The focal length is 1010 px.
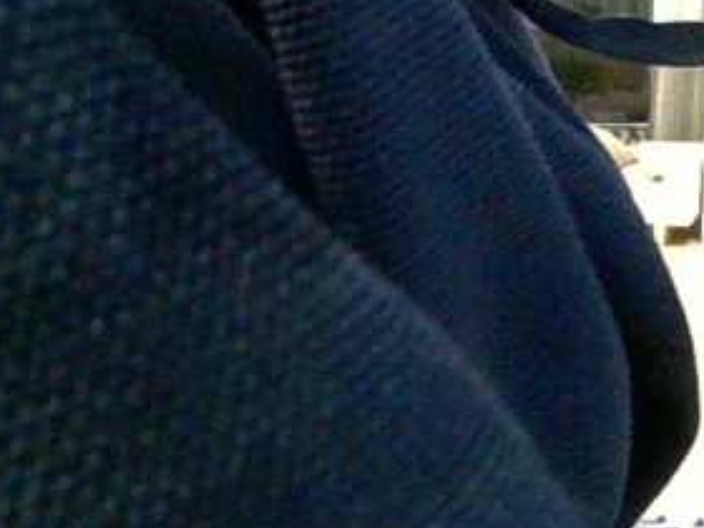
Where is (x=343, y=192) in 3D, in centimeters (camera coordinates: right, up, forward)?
(-0.1, 0.5, 7.6)

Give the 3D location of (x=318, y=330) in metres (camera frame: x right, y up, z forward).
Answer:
(-0.002, -0.004, 0.066)

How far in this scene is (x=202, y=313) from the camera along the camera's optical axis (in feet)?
0.21

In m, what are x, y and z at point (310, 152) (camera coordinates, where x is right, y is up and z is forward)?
(-0.003, 0.008, 0.076)

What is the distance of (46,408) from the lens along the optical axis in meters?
0.06

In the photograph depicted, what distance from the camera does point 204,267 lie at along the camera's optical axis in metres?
0.06

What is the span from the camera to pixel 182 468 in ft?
0.20

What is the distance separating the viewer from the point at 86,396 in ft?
0.20

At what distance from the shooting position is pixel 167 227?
0.205 feet

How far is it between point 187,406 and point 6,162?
0.02 meters

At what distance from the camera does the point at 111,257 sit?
0.06 meters

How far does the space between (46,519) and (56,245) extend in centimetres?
1.6

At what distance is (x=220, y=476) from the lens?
6.3 cm

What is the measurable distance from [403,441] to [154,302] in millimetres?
18

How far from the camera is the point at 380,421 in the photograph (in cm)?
6.5
